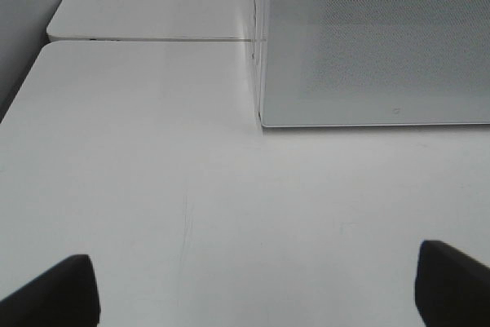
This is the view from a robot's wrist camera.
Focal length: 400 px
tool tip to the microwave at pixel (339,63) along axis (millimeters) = 378
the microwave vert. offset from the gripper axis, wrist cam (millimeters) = up: 31
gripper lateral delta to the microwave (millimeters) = right: 98
